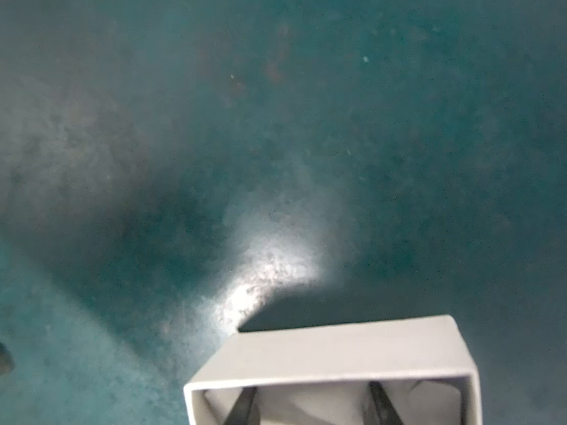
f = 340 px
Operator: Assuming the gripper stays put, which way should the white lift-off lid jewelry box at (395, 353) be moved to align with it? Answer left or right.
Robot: Left
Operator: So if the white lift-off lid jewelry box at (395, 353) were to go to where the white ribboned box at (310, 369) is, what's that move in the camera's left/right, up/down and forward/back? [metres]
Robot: 0.023 m left / 0.004 m down / 0.000 m back
